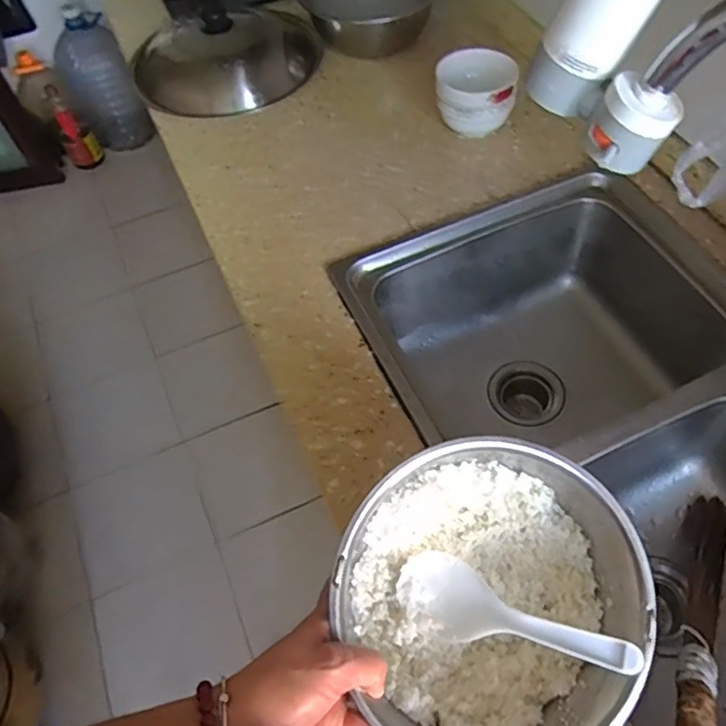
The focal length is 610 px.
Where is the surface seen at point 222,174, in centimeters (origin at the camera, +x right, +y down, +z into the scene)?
(-21.3, -28.8, 94.5)

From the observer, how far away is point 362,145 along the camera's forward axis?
37.63 inches

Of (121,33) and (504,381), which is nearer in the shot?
(504,381)

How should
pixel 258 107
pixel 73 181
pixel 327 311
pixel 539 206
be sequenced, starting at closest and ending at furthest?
pixel 327 311 → pixel 539 206 → pixel 258 107 → pixel 73 181

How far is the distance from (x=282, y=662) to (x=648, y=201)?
76.8 cm

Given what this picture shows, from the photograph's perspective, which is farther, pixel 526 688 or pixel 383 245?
pixel 383 245

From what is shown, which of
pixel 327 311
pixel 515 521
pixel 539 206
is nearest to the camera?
pixel 515 521

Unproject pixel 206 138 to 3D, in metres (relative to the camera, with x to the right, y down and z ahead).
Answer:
(-0.254, -0.364, 1.009)

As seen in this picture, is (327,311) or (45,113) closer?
(327,311)

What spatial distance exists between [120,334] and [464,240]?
1433 mm

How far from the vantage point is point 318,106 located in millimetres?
1029

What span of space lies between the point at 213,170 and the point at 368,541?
67.9 cm

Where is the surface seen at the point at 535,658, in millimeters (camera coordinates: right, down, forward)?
(130, 222, 442)

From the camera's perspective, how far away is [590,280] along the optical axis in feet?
3.076

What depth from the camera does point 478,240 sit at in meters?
0.837

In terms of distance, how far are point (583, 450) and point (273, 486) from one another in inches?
44.54

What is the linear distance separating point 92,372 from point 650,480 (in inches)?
64.05

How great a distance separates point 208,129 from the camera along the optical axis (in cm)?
103.1

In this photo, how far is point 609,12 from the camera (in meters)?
0.437

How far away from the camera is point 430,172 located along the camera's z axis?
90.4 centimetres

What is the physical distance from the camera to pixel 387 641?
450 mm

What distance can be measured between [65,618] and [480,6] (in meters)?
1.499

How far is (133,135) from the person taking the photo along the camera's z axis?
2.474 m
